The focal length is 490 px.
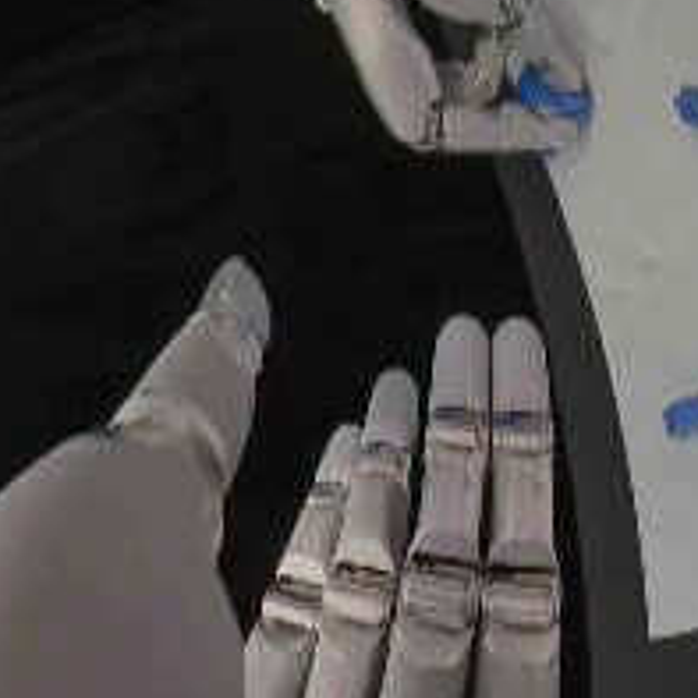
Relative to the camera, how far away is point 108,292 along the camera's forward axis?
32.65 inches

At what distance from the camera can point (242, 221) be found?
2.924ft

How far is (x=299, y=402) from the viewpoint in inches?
28.71

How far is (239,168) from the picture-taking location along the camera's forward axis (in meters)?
0.954

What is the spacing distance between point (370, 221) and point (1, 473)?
74.5 centimetres

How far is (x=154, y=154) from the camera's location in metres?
0.985

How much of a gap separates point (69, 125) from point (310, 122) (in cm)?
60.8

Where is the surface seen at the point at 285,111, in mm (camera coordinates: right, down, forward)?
(-116, -413, 1025)

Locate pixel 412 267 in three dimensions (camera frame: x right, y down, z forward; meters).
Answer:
(0.108, -0.109, 0.826)

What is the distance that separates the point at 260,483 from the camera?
2.193 ft

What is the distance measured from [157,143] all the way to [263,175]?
0.270 metres

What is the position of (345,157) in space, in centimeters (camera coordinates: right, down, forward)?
(0.4, -30.1, 95.9)

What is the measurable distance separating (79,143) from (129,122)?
0.129 meters

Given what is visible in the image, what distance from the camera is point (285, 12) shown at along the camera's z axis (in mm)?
1216

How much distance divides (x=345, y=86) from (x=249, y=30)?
332mm

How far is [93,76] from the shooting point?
1.144 meters

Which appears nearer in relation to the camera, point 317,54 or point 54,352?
point 54,352

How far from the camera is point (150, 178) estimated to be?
952 millimetres

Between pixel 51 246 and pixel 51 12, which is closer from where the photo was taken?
pixel 51 246

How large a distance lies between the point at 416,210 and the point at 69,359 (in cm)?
65.6
